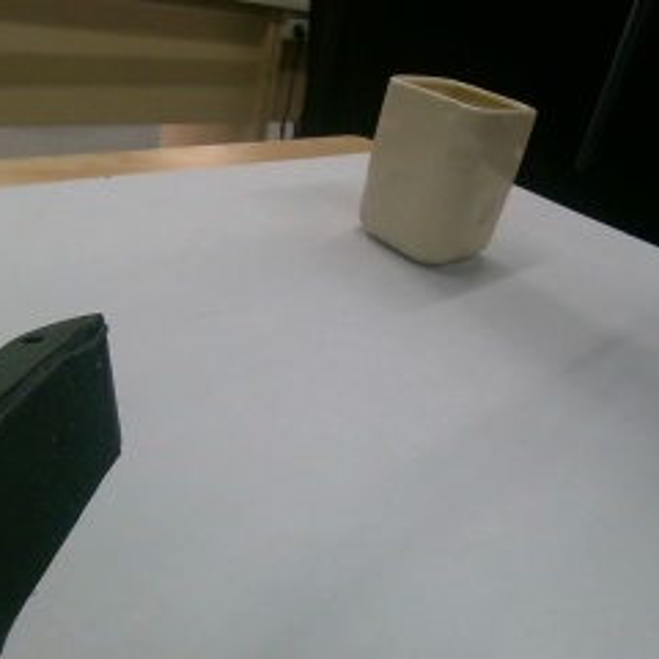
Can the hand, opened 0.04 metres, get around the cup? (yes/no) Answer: No.
